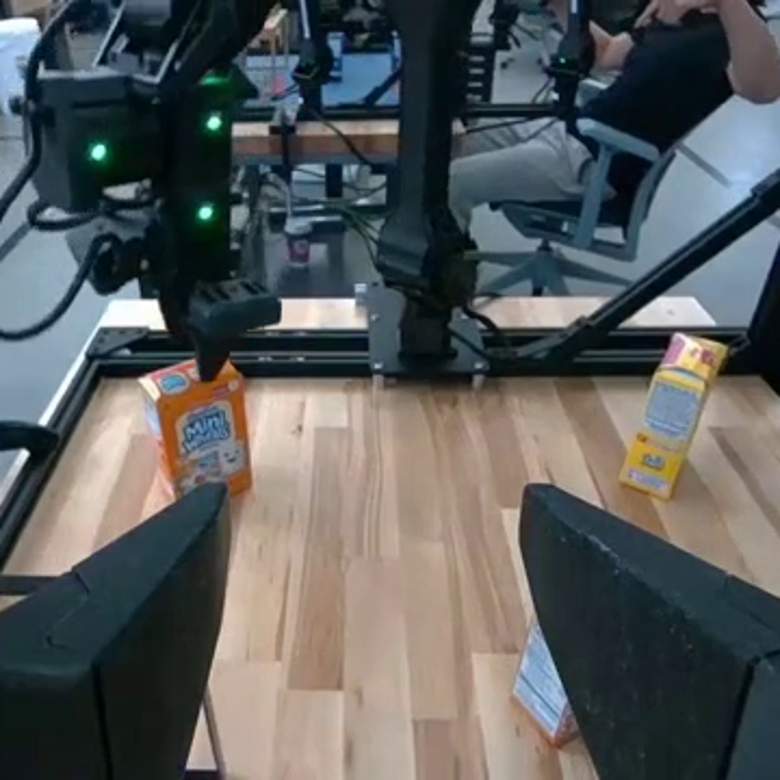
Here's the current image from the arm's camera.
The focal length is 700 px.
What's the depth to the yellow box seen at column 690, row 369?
55 centimeters

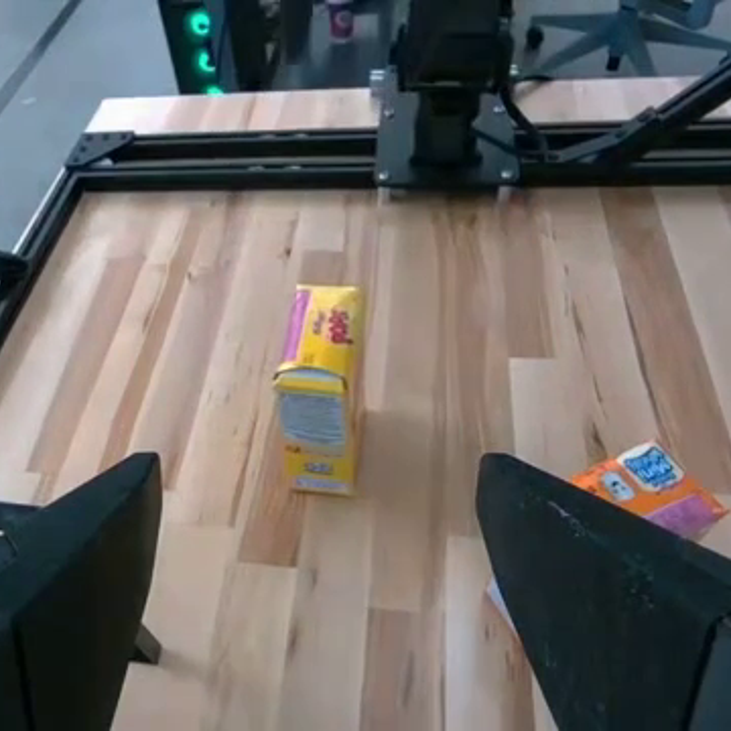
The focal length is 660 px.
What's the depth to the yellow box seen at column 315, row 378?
34 centimeters

